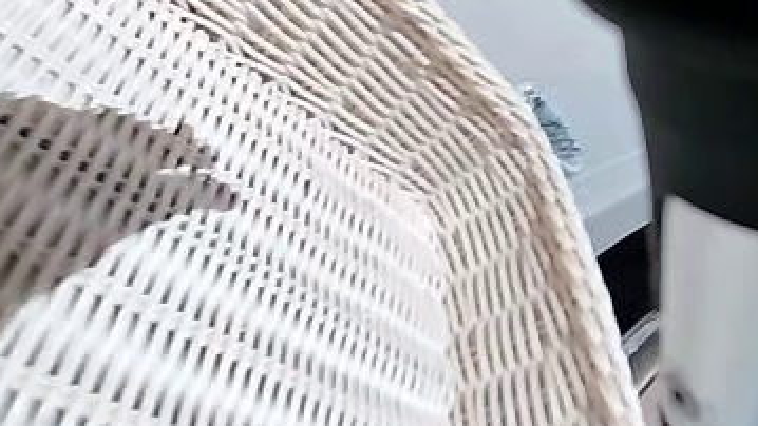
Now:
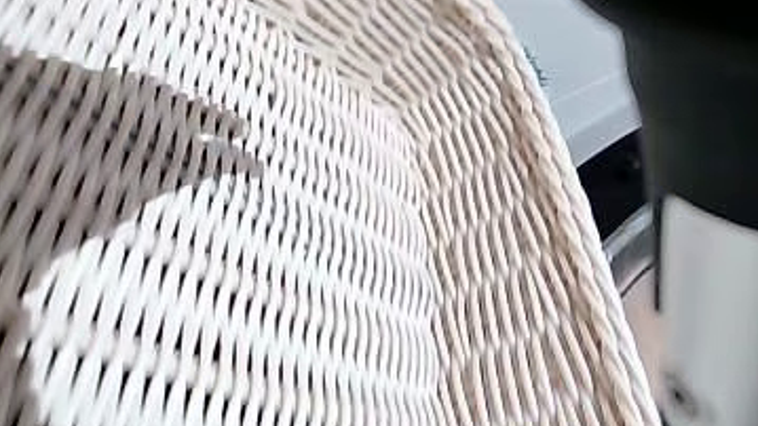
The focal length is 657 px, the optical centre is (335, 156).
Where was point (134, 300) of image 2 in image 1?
[100, 349]
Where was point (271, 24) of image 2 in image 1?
[265, 77]
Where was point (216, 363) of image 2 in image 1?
[178, 414]
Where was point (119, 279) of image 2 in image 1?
[87, 327]
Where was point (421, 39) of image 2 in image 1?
[412, 98]
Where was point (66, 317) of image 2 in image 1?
[27, 362]
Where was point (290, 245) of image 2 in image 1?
[265, 297]
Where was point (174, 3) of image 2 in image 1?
[164, 53]
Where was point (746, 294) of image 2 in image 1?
on the gripper
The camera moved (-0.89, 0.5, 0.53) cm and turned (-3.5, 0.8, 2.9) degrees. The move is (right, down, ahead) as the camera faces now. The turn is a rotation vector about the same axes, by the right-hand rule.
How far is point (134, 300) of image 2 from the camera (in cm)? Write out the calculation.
In image 1: (100, 349)
Lens distortion: small
With the camera's turn undone = (100, 349) rotated by (3.5, -0.8, -2.9) degrees = (103, 319)
Shift in x = 103 - 134 = -31 px
Pixels from centre = 103 - 335 = -232 px
Depth = (focal length * move right - pixels from centre * move ahead) / shift = (657 * (-0.89) - (-232) * 0.53) / (-31) = (-584.73 - (-122.96)) / (-31) = -461.77 / (-31) = 14.9 cm
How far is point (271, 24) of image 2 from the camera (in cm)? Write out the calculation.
In image 1: (265, 77)
Lens distortion: small
With the camera's turn undone = (265, 77) rotated by (3.5, -0.8, -2.9) degrees = (250, 40)
Shift in x = 250 - 271 = -21 px
Pixels from centre = 250 - 335 = -85 px
Depth = (focal length * move right - pixels from centre * move ahead) / shift = (657 * (-0.89) - (-85) * 0.53) / (-21) = (-584.73 - (-45.05)) / (-21) = -539.68 / (-21) = 25.7 cm
